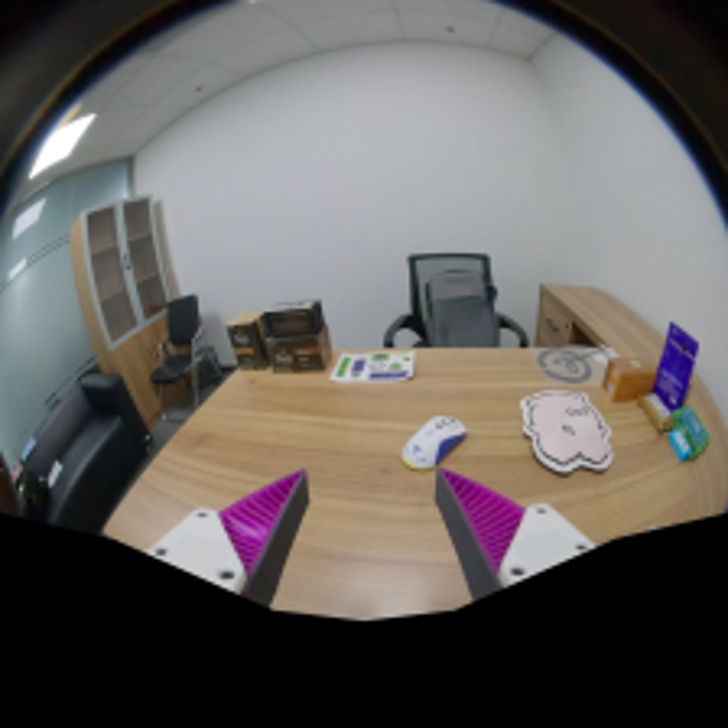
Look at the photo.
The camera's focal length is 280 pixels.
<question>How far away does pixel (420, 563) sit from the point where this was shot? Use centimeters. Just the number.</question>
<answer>27.5</answer>
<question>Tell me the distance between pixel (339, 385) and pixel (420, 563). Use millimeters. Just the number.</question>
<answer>444</answer>
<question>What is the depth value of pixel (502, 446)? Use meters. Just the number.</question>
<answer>0.422</answer>
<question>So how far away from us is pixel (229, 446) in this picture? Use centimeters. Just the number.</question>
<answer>50.3</answer>
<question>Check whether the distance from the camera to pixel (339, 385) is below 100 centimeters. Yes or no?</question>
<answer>yes</answer>
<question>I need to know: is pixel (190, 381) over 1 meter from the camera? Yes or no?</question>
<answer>yes</answer>
